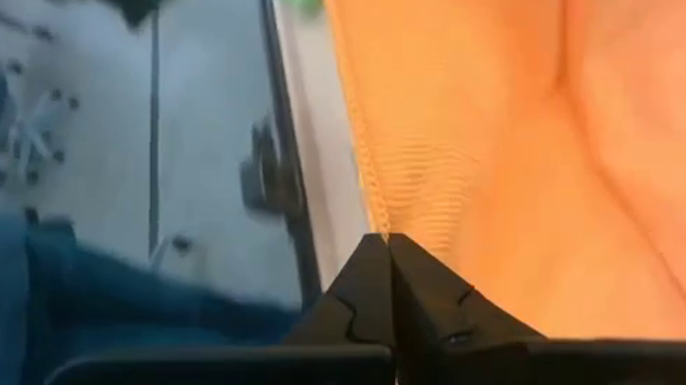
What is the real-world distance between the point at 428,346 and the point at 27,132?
3.379m

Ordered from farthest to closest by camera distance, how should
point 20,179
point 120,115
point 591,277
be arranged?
point 20,179 > point 120,115 > point 591,277

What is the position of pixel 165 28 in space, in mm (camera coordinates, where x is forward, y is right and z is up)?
(2346, -940, 865)

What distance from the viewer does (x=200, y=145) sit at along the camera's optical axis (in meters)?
1.889

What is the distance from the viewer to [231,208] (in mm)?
1665

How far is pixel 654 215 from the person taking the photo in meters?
0.252

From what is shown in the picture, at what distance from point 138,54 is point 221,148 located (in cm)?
107.8

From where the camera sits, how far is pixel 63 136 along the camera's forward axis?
8.916ft

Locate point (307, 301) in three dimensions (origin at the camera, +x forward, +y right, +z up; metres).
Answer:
(0.377, -0.030, -0.089)

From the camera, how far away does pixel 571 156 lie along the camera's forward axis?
28.0 cm

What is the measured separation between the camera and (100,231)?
84.97 inches

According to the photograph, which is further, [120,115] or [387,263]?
[120,115]

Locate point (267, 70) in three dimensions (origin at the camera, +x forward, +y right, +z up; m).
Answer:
(0.488, -0.082, 0.132)

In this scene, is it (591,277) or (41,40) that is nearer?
(591,277)

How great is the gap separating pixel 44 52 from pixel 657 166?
3856 millimetres

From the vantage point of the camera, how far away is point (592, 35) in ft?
0.945

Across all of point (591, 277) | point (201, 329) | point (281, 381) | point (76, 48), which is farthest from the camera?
point (76, 48)

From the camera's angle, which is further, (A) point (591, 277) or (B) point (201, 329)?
(B) point (201, 329)

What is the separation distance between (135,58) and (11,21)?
1229 mm

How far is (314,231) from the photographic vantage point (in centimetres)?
39.1

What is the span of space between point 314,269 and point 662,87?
27.2 cm

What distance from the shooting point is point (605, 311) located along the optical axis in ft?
0.811

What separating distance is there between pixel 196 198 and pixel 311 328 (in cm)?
184.0
